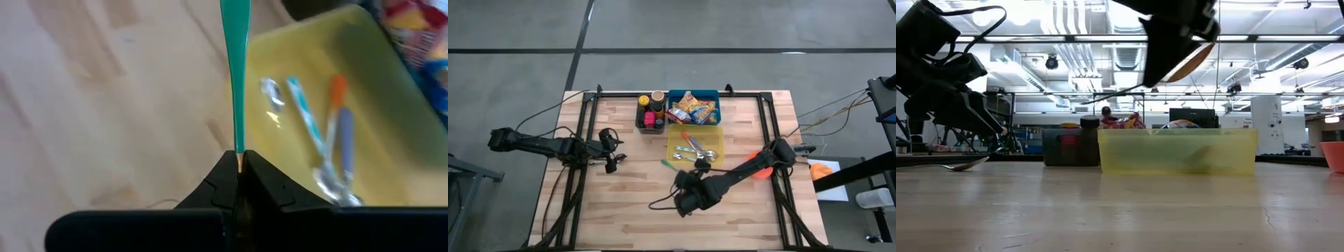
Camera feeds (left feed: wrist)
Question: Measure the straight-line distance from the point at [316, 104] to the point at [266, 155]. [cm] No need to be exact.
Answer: Around 10 cm

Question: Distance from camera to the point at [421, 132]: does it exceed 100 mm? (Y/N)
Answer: Y

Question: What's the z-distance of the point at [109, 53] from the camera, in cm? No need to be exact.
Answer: Around 22 cm

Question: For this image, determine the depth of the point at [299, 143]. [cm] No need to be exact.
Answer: Around 26 cm

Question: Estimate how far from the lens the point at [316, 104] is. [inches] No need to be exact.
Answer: Around 11 in

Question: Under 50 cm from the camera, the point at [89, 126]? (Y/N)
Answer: Y

